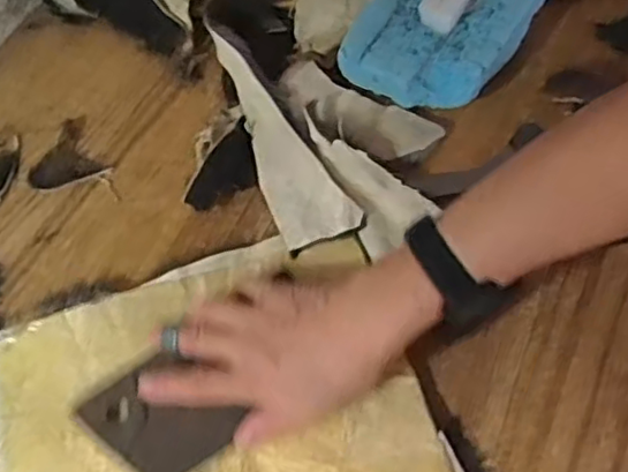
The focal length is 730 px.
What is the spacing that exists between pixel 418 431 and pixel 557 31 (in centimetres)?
38.9

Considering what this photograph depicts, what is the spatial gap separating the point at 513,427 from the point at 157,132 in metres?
0.39

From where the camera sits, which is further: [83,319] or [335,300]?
[83,319]

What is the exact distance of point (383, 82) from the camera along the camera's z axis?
0.62 m

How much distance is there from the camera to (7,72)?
710 millimetres

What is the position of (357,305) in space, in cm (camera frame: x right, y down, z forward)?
(2.8, 4.1, 45.4)

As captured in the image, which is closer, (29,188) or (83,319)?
(83,319)

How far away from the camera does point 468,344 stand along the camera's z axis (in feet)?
1.74

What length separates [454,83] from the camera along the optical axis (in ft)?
2.00

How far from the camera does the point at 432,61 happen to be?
606 millimetres

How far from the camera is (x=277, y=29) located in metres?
0.67

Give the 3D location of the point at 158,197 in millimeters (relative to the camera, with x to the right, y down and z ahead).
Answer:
(-129, -34, 621)

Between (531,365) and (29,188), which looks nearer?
(531,365)

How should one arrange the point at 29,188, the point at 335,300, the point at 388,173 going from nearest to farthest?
the point at 335,300 < the point at 388,173 < the point at 29,188

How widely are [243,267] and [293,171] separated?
0.301 feet

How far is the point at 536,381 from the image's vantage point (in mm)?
510

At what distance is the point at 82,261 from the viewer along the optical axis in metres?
0.60

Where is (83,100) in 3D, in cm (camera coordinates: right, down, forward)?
(-21.3, -12.7, 68.3)

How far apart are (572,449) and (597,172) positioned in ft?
0.63

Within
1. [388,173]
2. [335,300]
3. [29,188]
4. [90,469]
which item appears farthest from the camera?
[29,188]

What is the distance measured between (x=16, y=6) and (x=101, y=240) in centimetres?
29.4

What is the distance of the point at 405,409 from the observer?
50.4cm

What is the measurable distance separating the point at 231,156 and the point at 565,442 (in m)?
0.33
